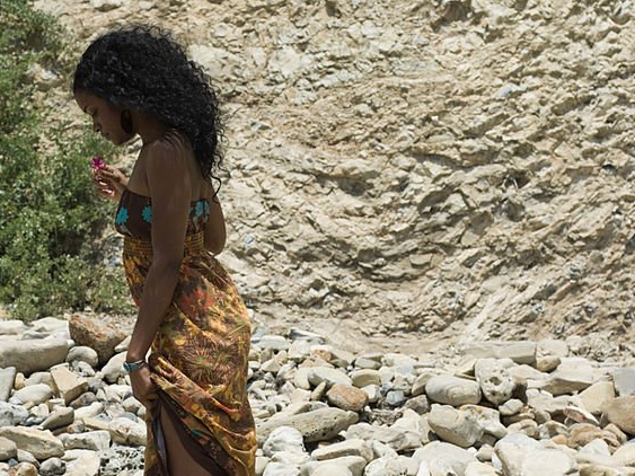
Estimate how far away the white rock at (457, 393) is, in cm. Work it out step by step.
Endpoints: (424, 386), (482, 396)
True size ≈ 25.6 cm
Size in pixels = √((482 - 424)² + (396 - 386)²) = 59 px
Focal length ≈ 1190 px
Depth = focal length × true size / size in pixels = 1190 × 25.6 / 59 = 516.3 cm
